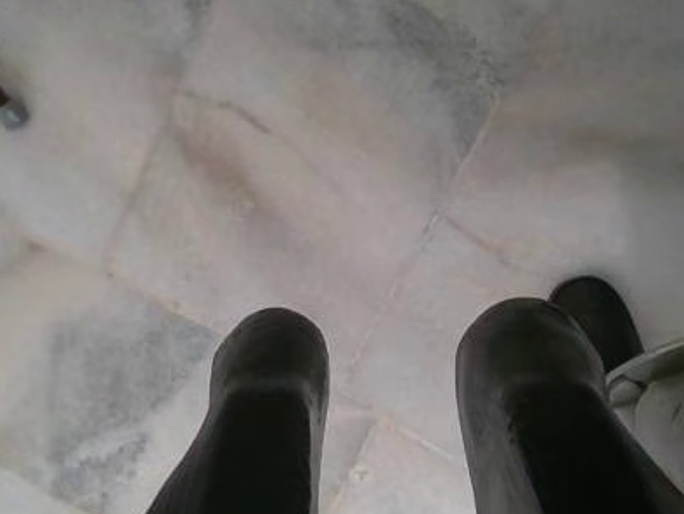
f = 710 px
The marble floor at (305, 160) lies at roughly 25 in from the camera.
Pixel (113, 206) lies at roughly 27 in from the camera.
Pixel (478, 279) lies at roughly 24 in from the camera.
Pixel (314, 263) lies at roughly 25 in from the camera.
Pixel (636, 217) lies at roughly 23 in from the camera.
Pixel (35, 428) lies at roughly 28 in from the camera.
